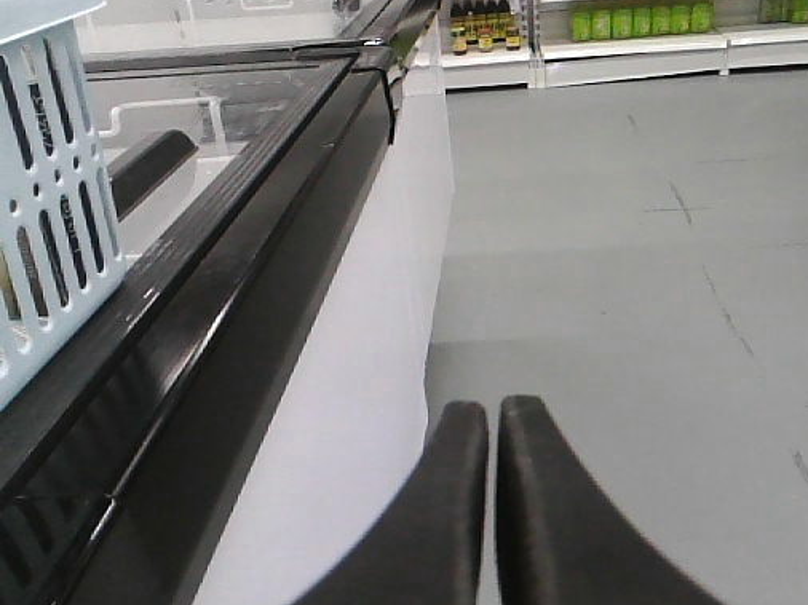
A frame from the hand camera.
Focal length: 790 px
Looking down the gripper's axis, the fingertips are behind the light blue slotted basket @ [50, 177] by 22 cm.
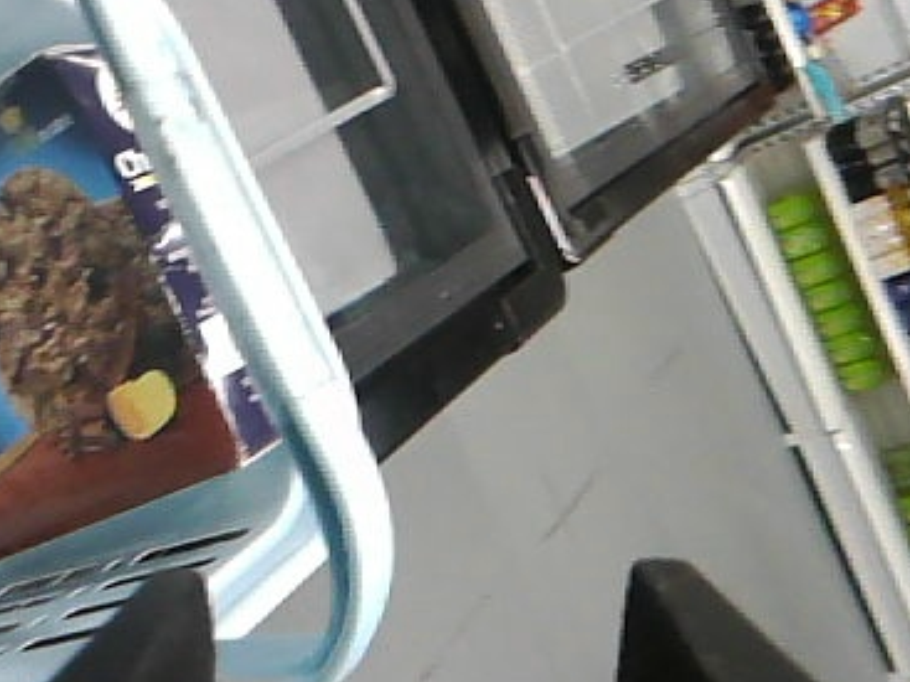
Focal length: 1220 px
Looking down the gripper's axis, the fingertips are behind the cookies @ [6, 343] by 22 cm.
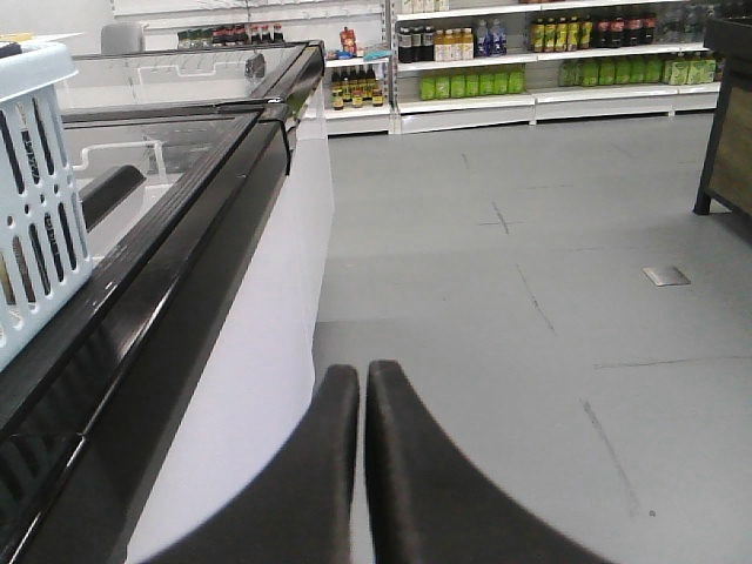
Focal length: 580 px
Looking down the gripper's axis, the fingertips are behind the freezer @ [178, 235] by 34 cm.
